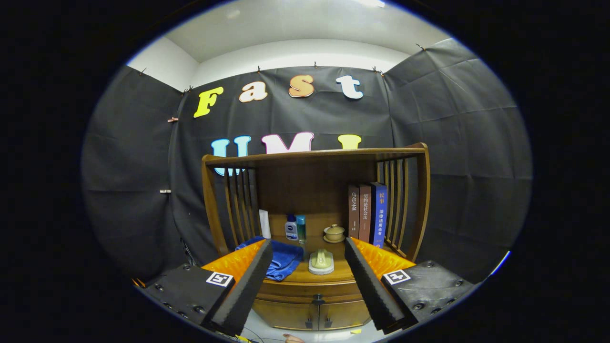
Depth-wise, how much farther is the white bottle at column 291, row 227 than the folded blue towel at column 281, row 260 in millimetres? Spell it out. two hundred forty-five millimetres
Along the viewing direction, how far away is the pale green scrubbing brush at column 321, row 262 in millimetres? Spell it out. three hundred seventy-eight millimetres
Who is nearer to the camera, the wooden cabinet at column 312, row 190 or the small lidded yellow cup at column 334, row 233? the small lidded yellow cup
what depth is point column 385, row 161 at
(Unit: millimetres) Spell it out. five hundred forty-three millimetres
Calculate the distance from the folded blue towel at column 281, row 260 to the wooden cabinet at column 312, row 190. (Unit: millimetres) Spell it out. three hundred sixty-five millimetres
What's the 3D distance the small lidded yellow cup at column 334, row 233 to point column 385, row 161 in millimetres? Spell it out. three hundred seventy millimetres
